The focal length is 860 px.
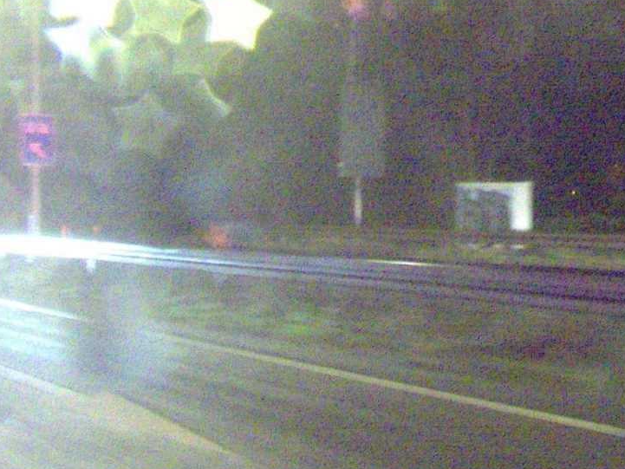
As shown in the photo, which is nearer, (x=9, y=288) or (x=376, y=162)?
(x=9, y=288)

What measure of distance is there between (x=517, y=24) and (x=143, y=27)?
1139 inches

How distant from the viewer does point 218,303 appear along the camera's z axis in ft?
37.7

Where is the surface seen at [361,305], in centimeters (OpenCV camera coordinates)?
(58, 78, 990)

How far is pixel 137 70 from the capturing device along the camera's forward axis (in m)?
49.9

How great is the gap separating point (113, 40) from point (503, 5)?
99.4 ft

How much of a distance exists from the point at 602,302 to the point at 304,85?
32.2 m

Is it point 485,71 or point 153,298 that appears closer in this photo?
point 153,298

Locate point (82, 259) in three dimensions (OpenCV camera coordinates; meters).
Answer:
(-3.52, 0.36, 14.90)

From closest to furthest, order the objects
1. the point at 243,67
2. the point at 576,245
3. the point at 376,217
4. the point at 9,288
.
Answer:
the point at 9,288, the point at 576,245, the point at 376,217, the point at 243,67

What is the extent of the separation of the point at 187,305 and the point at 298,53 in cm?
2813

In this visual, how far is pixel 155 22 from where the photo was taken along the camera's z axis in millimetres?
50130

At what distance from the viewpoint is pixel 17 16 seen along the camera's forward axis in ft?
54.5

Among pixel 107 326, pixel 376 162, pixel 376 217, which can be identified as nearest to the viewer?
pixel 107 326

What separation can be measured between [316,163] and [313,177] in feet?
4.52

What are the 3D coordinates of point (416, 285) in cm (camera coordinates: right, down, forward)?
(103, 49, 851)

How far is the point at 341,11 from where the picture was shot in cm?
6999

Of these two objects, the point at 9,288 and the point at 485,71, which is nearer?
the point at 9,288

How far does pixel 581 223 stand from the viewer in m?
21.8

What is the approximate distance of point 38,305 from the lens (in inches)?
506

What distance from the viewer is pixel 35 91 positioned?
254 feet

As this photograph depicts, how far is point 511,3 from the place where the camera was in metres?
28.2

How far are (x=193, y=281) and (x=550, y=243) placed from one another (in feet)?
31.2
